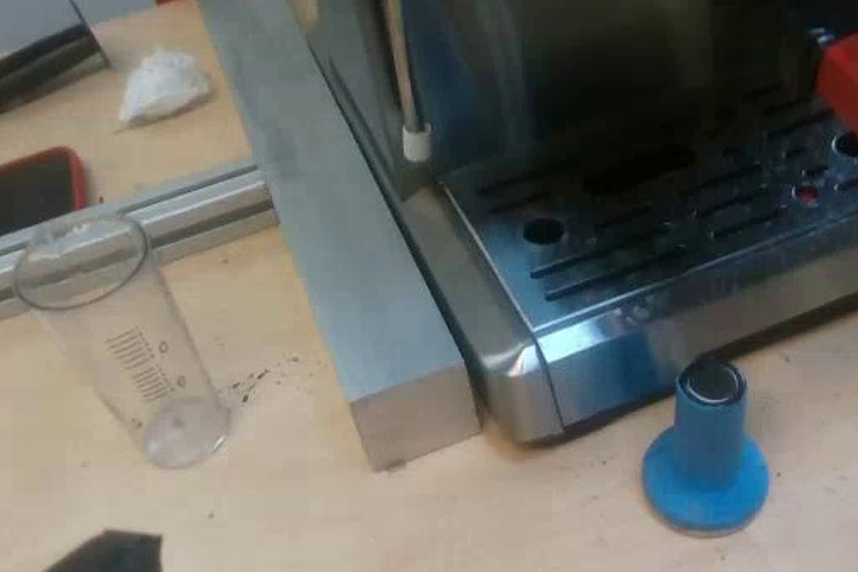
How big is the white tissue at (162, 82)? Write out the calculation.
Actual span ≈ 5.0 cm
Endpoints: (124, 95), (199, 70)
Apparent span = √((199 − 124)² + (95 − 70)²) = 79 px
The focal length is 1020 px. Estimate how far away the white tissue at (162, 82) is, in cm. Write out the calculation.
Distance = focal length × actual span / apparent span = 1020 × 5.0 / 79 = 64.6 cm
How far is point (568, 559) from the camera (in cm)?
41.7
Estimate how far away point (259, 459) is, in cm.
47.2
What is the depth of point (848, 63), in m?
0.29
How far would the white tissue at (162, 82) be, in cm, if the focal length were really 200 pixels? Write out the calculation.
Distance = focal length × actual span / apparent span = 200 × 5.0 / 79 = 12.7 cm
